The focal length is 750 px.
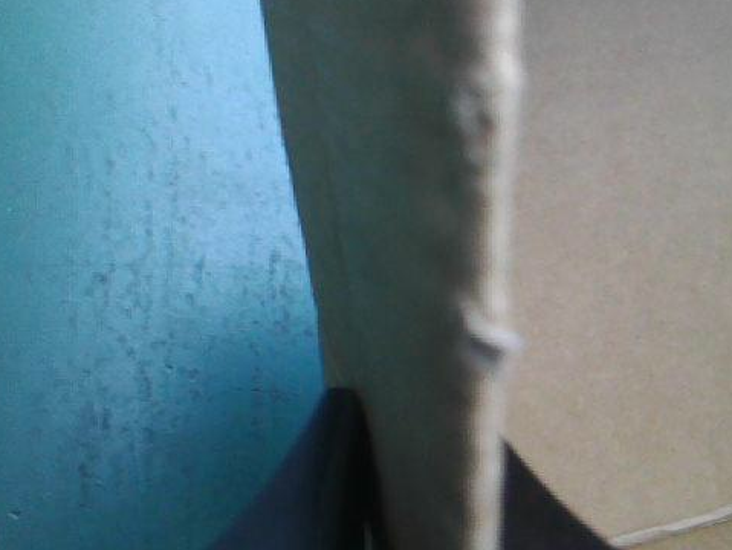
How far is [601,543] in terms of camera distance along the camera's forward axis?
0.07 metres

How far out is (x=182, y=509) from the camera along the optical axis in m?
0.31

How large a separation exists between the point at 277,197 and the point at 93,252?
0.275ft

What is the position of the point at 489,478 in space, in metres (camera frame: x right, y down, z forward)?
(0.014, 0.023, 0.088)

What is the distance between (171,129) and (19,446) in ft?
0.49

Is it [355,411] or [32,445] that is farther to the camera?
[32,445]

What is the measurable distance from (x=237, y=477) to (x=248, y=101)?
17.4 centimetres

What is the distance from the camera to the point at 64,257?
324 mm

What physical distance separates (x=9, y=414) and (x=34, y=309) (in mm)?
42

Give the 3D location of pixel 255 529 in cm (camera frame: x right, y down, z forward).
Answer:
(-1.1, 2.6, 8.0)

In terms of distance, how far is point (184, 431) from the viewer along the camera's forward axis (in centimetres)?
32.0

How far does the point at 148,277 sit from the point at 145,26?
0.402 feet

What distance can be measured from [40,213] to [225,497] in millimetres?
142

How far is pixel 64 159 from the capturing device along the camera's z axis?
334 millimetres

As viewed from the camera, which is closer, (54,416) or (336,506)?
(336,506)

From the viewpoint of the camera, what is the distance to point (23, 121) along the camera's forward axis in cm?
33.3

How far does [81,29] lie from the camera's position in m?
0.35

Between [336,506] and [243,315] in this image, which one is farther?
[243,315]

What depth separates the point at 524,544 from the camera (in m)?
0.07

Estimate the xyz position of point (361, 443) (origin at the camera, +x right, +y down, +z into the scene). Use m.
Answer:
(-0.001, 0.023, 0.102)

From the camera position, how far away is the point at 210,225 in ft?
1.13
